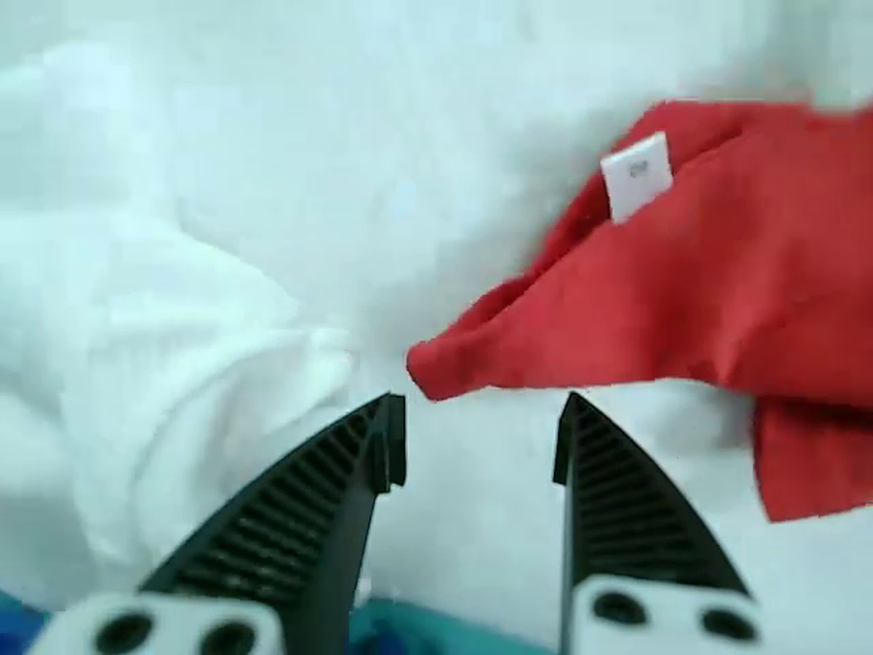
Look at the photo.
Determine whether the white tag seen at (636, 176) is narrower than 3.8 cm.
yep
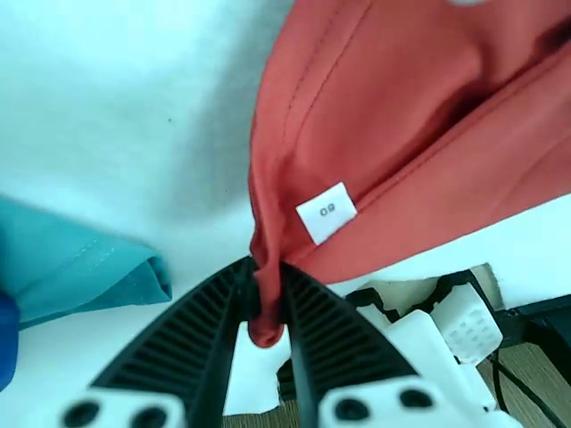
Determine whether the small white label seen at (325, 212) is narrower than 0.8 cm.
nope
